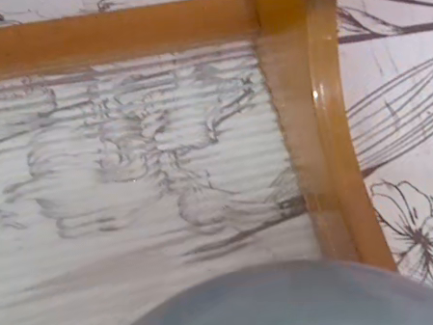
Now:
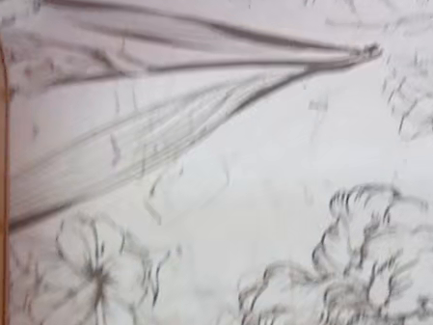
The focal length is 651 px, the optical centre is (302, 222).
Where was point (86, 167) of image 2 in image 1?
[372, 131]
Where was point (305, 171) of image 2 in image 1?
out of view
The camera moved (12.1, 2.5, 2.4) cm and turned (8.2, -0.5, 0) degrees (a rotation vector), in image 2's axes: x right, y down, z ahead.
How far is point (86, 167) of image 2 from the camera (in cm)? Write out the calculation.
In image 1: (372, 131)
Lens distortion: small, but non-square pixels can throw off triangulation
Depth ≈ 26.2 cm
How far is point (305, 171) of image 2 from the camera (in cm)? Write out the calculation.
In image 1: out of view, so can't triangulate
Depth ≈ 26.8 cm
